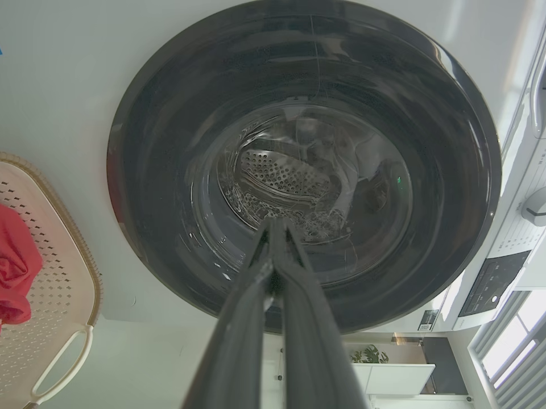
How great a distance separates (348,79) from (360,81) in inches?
0.42

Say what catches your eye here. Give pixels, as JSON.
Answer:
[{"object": "window", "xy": [507, 349]}]

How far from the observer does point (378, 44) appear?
9.34 inches

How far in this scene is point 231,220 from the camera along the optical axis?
0.430m

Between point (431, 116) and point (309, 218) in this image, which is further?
point (309, 218)

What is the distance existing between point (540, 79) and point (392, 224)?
209 millimetres

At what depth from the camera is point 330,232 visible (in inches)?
16.44

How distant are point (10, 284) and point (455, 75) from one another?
0.538m

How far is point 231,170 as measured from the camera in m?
0.384

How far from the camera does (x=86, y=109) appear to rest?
1.060 feet

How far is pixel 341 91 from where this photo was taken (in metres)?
0.278

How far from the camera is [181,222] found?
38.8 cm

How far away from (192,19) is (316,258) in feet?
1.145

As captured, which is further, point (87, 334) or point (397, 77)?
point (87, 334)

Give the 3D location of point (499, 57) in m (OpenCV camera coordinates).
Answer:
(0.210, -0.137, 0.253)

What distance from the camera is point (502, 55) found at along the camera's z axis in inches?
9.93

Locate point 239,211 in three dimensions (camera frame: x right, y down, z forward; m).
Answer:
(-0.052, 0.011, 0.429)

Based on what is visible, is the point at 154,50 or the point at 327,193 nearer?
the point at 154,50
